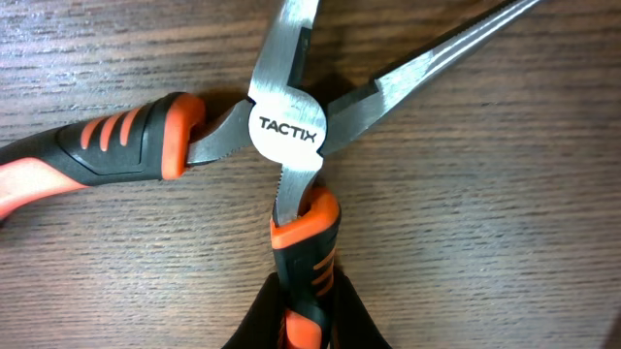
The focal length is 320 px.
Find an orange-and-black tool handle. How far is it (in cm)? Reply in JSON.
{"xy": [305, 238], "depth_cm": 6.9}
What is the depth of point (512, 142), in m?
0.079
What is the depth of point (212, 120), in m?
0.078
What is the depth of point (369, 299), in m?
0.099
